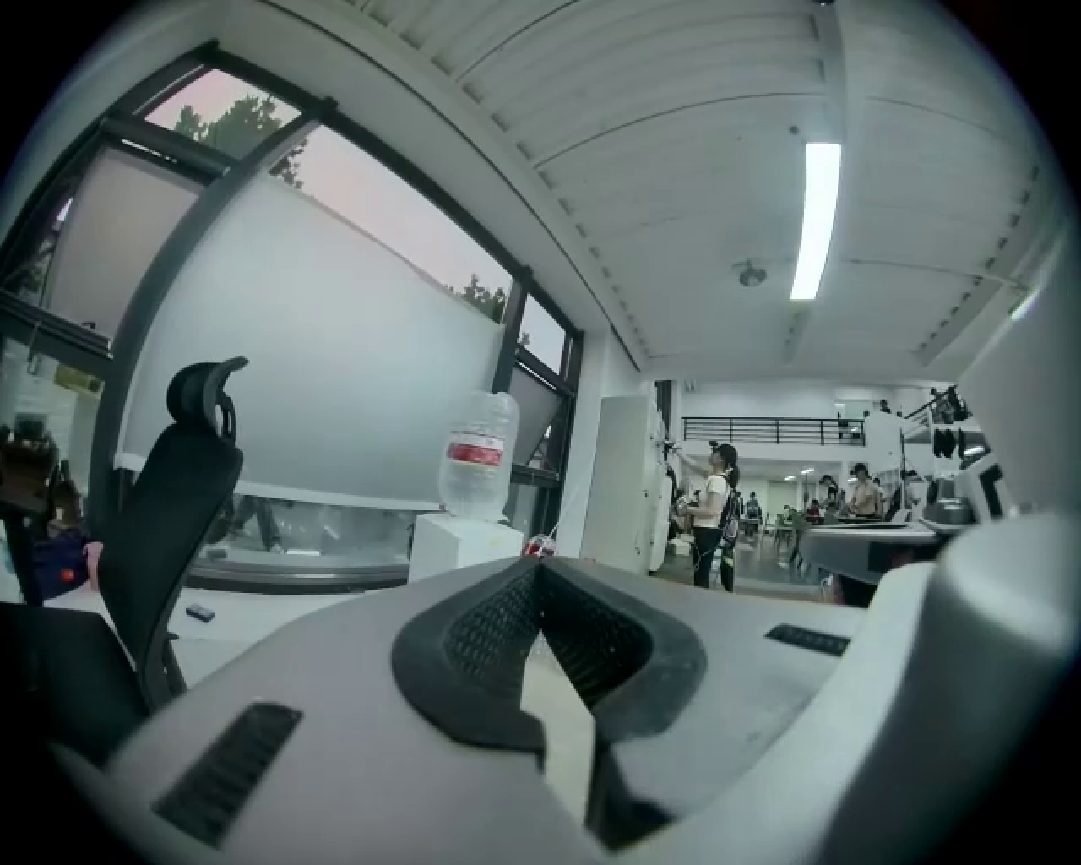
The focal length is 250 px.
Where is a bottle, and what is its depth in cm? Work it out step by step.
Location: (475, 473)
Opposite edges: (447, 449), (510, 459)
Size in pixels = sqrt((510 - 447)^2 + (459 - 449)^2) = 64 px
Actual size ≈ 22.1 cm
Depth = focal length * actual size / size in pixels = 250 * 22.1 / 64 = 86.3 cm
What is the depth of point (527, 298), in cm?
191.3
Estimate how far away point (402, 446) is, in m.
1.145
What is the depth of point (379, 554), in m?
1.058
